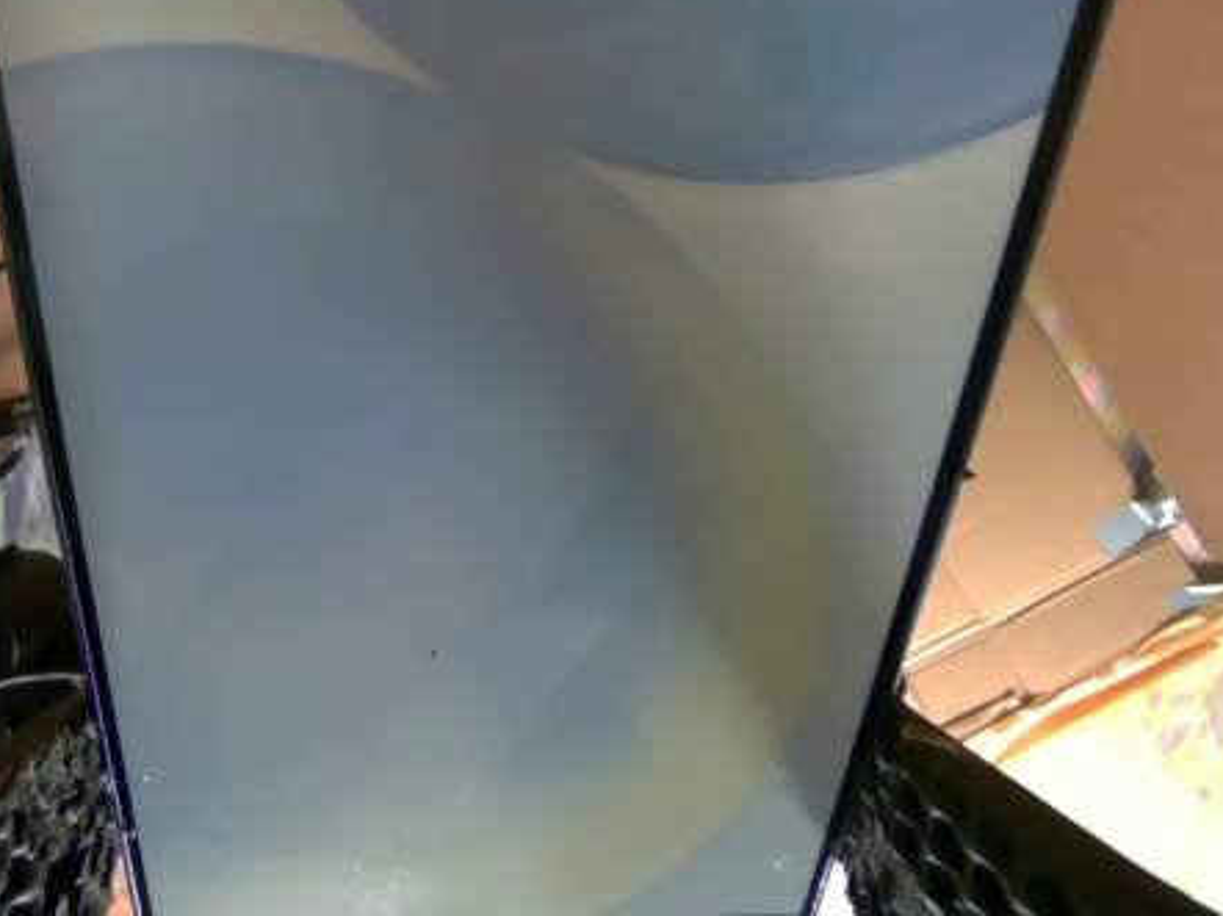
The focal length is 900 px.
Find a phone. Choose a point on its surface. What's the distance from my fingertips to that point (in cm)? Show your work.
Where the fingertips would meet: pixel (492, 737), depth ≈ 9.5 cm
Phone: pixel (518, 211), depth ≈ 6.5 cm
Ahead = object depth − fingertip depth = 6.5 − 9.5 = -3.0 cm
Right of the fingertips ≈ 0.2 cm
Down from the fingertips ≈ -4.9 cm
Straight-line distance = √(ahead² + right² + down²) = √((-3.0)² + 0.2² + (-4.9)²) = 5.7 cm
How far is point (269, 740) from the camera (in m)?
0.084
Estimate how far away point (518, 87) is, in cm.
6.1
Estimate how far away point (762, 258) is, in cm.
6.6
